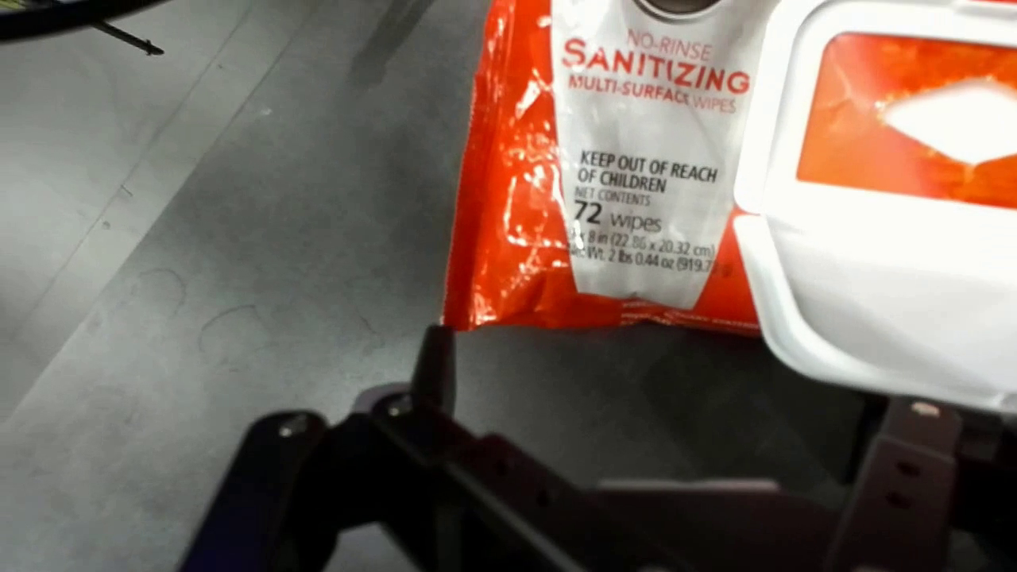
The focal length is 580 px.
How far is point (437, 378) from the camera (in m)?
0.128
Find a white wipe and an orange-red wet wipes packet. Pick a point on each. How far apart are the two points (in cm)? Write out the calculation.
White wipe: at (957, 118), depth ≈ 15.9 cm
Orange-red wet wipes packet: at (516, 239), depth ≈ 18.0 cm
Gap across the image ≈ 12.4 cm
Depth gap = 18.0 - 15.9 = 2.1 cm
Total distance = sqrt(gap across the image^2 + depth gap^2) = sqrt(12.4^2 + 2.1^2) = 12.6 cm
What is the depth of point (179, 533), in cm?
24.2
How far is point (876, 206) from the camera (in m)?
0.164
